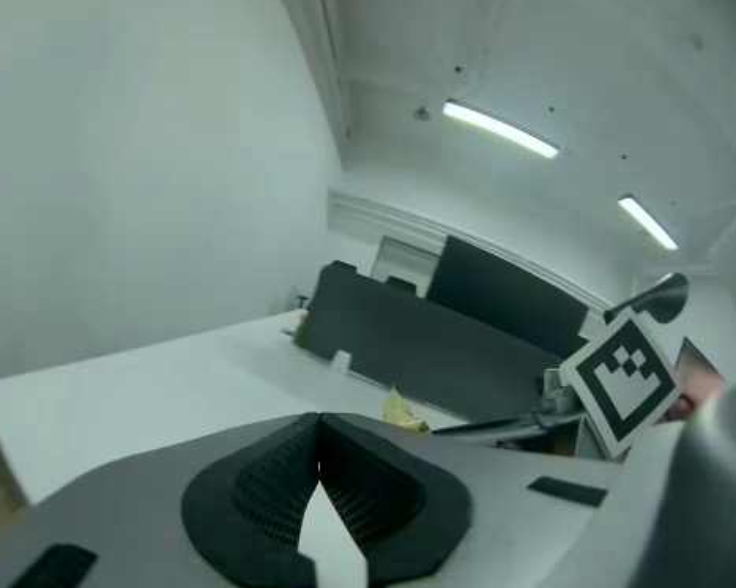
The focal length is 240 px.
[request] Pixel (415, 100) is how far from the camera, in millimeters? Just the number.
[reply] 2615
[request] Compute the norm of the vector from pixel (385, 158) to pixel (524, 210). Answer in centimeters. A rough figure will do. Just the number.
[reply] 221
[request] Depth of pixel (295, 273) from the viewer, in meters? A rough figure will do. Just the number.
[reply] 2.75
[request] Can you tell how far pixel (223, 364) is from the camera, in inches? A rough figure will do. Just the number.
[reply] 15
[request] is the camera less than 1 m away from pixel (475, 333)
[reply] Yes
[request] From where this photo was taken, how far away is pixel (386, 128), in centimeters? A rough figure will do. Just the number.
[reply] 331
